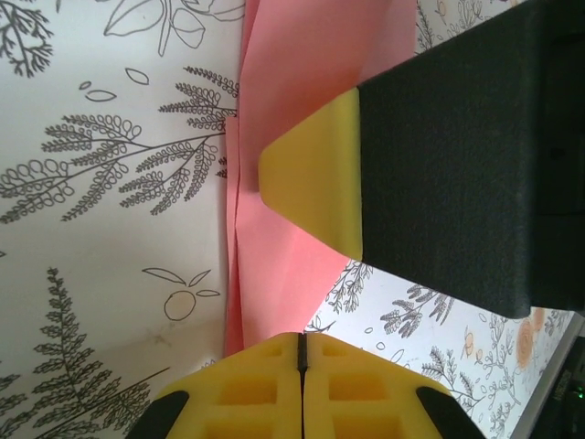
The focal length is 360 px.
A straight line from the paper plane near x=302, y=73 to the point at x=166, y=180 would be 6.0 cm long.
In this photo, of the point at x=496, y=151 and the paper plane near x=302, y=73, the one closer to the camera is the point at x=496, y=151.
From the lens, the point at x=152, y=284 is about 8.9 cm away.
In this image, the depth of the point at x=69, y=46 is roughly 7.6 cm.
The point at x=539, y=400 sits 31.0 cm from the camera.
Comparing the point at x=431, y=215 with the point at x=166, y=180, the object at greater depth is the point at x=166, y=180.
